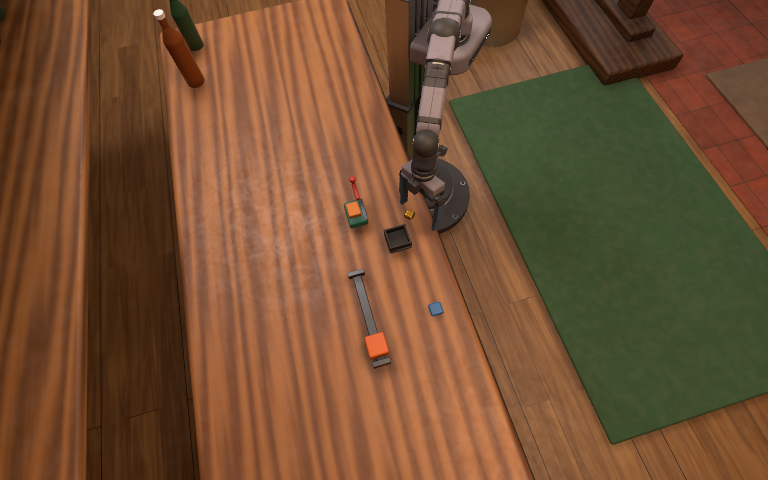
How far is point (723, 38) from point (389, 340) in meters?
3.143

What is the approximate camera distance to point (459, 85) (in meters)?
2.857

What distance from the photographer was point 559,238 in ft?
7.616

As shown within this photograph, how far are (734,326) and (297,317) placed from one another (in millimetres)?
2012

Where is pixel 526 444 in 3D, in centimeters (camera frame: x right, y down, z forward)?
(60.4, 86.7, 193.0)

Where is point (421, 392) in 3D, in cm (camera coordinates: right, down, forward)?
(9.9, 40.3, 120.4)

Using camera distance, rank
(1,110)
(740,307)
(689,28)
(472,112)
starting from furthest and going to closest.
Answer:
(689,28) → (472,112) → (740,307) → (1,110)

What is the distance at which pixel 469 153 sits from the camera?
2.619m

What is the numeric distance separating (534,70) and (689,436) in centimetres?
215.7

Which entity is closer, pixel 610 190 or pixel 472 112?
pixel 610 190

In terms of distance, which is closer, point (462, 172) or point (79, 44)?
point (79, 44)

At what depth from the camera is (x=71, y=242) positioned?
3.462 ft

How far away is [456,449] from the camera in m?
1.139

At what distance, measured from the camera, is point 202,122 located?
166.1 centimetres

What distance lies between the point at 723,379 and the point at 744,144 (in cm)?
138.6

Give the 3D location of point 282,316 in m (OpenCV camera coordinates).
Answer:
(-0.293, 0.221, 1.316)

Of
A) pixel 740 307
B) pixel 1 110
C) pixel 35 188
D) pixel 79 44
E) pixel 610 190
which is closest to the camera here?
pixel 35 188

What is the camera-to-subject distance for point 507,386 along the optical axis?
203.9 centimetres

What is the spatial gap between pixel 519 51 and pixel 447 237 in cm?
145.2

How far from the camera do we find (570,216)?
7.791 ft

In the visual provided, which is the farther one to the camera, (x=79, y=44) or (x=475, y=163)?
(x=475, y=163)

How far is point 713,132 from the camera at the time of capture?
8.522 ft

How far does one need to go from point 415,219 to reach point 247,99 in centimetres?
80.7
